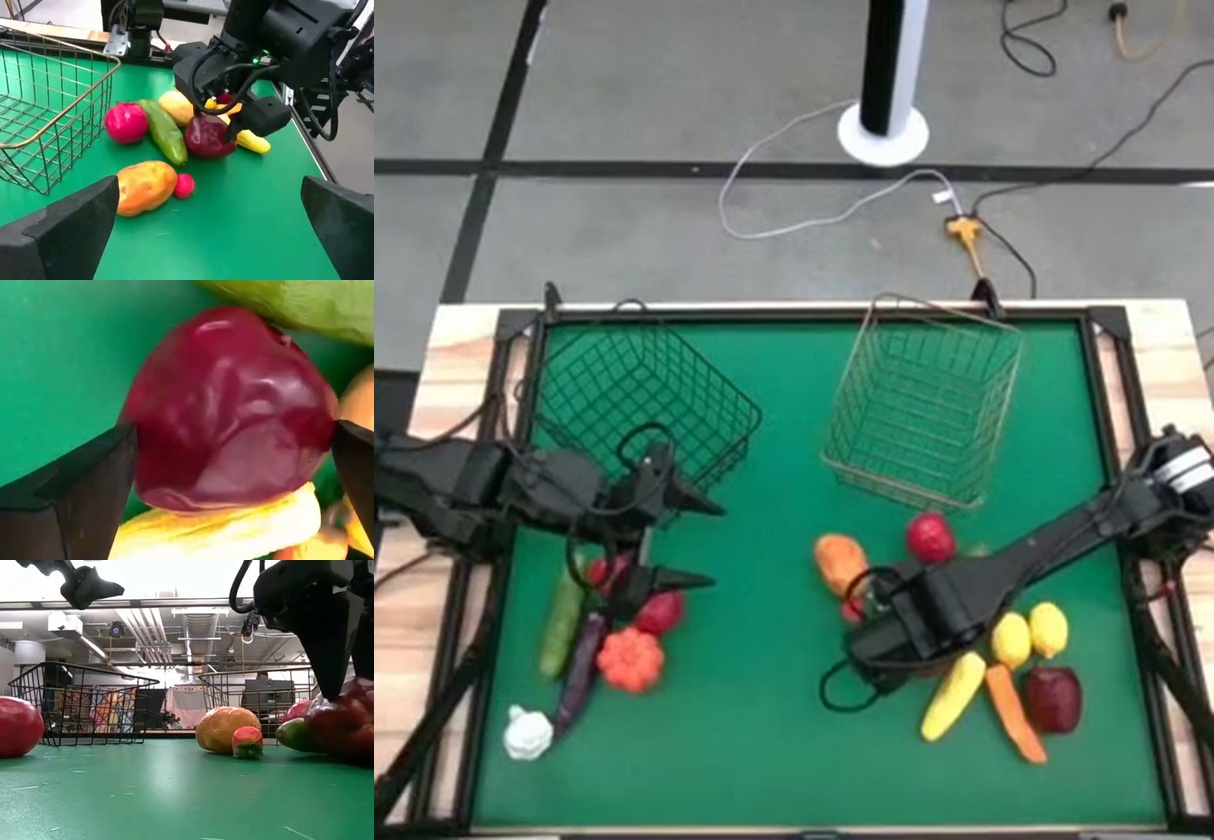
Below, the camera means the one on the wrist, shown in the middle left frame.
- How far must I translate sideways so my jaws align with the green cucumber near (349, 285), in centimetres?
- Taken left-right from the claw, the green cucumber near (349, 285) is located 3.8 cm right.
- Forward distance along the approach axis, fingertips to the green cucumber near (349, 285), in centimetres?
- The along-axis distance from the fingertips to the green cucumber near (349, 285) works out to 2.0 cm.
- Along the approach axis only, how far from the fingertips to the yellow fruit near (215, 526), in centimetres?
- The remaining forward travel before the fingers are even with the yellow fruit near (215, 526) is 2.3 cm.
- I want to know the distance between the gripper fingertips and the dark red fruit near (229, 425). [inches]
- The distance from the fingertips to the dark red fruit near (229, 425) is 0.9 in.
